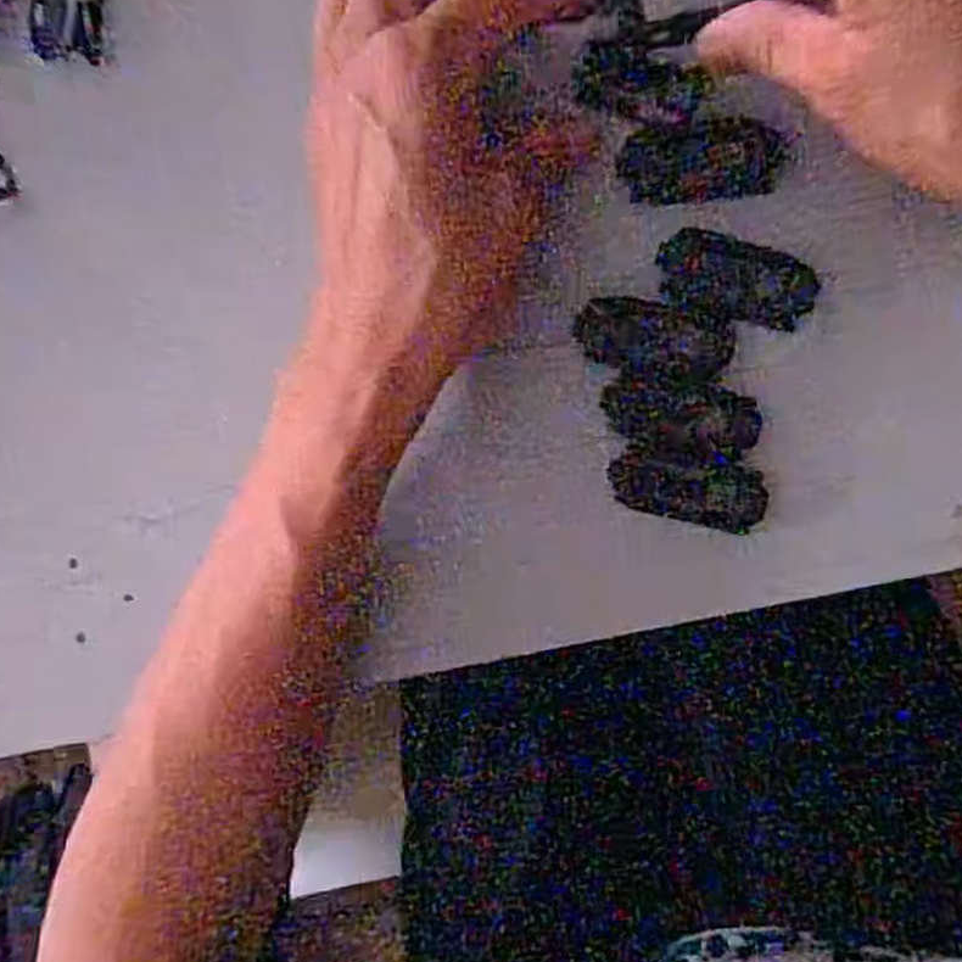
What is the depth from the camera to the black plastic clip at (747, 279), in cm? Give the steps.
Edge pixels: (655, 258), (816, 305)
Actual size across the view: about 5.4 cm
Apparent size = sqrt((816 - 655)^2 + (305 - 258)^2) = 168 px
Focal length: about 930 px
Distance from the camera = focal length * actual size / apparent size = 930 * 5.4 / 168 = 29.9 cm
